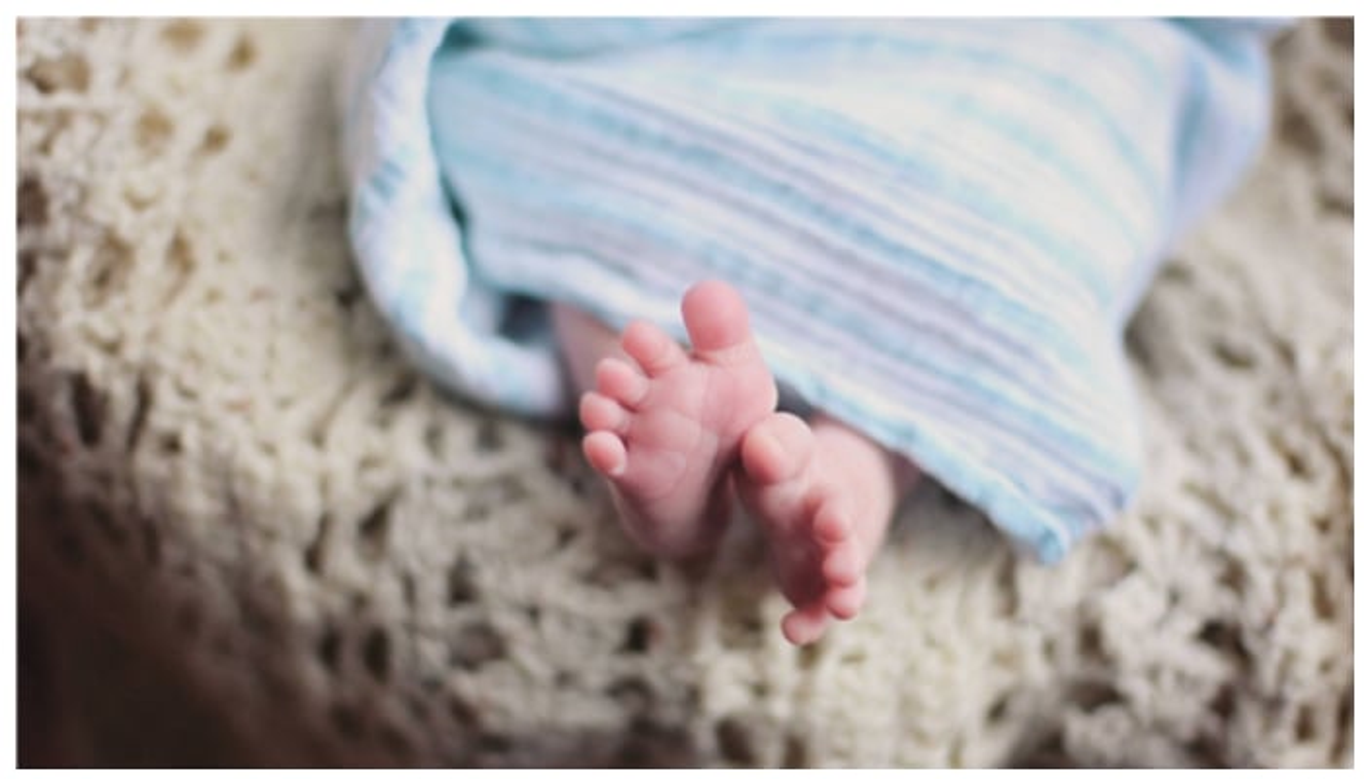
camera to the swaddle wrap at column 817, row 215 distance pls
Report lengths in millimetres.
624 mm
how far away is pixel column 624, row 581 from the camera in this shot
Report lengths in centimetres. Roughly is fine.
62 cm
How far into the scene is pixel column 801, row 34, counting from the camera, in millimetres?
668 mm
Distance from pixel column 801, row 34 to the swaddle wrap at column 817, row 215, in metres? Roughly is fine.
0.07 m
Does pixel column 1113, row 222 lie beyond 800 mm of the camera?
nope
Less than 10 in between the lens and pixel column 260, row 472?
nope
